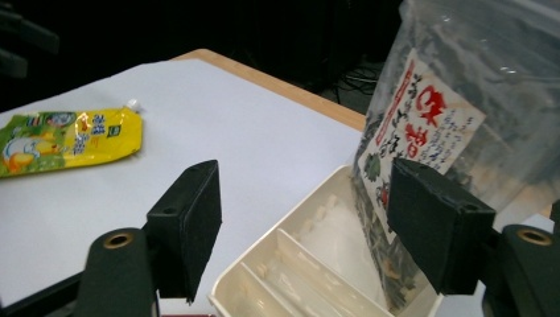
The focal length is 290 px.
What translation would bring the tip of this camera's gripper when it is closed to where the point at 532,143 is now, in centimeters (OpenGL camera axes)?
(10.2, 1.3, -1.3)

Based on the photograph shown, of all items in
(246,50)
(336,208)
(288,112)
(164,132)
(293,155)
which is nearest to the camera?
(336,208)

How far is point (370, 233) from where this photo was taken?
0.871 ft

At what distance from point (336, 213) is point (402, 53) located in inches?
7.81

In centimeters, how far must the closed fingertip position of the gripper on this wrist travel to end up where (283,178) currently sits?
29.2

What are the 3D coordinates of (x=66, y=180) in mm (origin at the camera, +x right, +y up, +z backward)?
(-295, -30, -396)

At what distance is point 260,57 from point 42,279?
1.603 m

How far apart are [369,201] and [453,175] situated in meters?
0.104

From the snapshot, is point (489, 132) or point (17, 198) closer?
point (489, 132)

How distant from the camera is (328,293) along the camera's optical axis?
0.267 meters

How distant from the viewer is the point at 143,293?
1.96 inches

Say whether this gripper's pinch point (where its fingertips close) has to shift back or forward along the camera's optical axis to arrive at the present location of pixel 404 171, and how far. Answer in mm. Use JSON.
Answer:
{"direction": "back", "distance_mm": 23}

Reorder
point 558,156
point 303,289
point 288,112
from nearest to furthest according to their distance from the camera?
point 558,156 → point 303,289 → point 288,112

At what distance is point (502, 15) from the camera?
0.475 ft

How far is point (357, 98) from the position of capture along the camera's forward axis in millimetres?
1871

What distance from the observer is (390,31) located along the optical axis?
6.378 ft

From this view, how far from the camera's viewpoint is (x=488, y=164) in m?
0.147

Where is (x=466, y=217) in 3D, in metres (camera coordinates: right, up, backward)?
(0.043, -0.014, -0.066)

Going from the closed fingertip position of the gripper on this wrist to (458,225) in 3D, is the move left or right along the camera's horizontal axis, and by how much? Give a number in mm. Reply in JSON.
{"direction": "right", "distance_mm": 33}

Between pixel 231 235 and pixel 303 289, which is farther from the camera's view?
pixel 231 235

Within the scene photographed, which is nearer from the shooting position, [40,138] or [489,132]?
[489,132]

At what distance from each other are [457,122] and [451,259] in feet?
0.411

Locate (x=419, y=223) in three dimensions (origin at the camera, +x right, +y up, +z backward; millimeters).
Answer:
(40, -19, -82)

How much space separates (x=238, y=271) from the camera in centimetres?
25.1

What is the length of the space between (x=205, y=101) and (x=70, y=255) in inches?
13.09

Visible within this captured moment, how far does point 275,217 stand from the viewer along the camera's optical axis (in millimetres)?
356

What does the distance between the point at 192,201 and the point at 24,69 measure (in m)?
0.362
